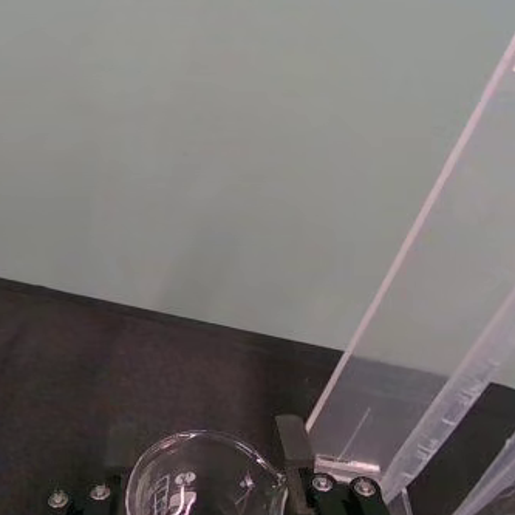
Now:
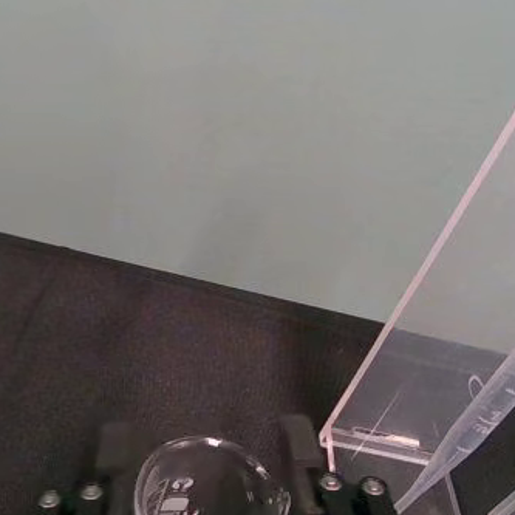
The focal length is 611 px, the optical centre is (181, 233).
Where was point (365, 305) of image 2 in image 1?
[338, 328]
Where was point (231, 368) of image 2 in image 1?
[202, 401]
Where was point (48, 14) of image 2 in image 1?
[24, 53]
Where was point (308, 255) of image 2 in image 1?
[281, 281]
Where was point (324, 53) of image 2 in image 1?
[290, 88]
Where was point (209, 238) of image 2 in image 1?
[184, 266]
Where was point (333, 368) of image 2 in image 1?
[299, 398]
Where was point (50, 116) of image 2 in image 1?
[26, 150]
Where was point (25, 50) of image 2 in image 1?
[1, 87]
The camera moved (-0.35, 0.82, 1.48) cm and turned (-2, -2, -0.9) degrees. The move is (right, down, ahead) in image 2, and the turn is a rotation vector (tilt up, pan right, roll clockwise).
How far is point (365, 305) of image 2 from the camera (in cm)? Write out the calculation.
In image 1: (338, 328)
Lens distortion: small
With the camera's turn undone = (338, 328) rotated by (2, 2, 0.9) degrees = (359, 310)
Parallax in x = 359 - 365 = -6 px, too small to triangulate
Depth ≈ 68.5 cm
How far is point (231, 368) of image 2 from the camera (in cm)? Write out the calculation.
In image 1: (202, 401)
Lens distortion: small
With the camera's turn undone = (202, 401) rotated by (2, 2, 0.9) degrees = (221, 379)
Parallax in y = 379 - 368 = 11 px
Pixels from centre = 379 - 233 = 146 px
Depth = (focal length * move down - pixels from centre * move ahead) / parallax = (611 * 0.82 - 146 * 1.48) / 11 = (501.02 - 216.08) / 11 = 284.94 / 11 = 25.9 cm
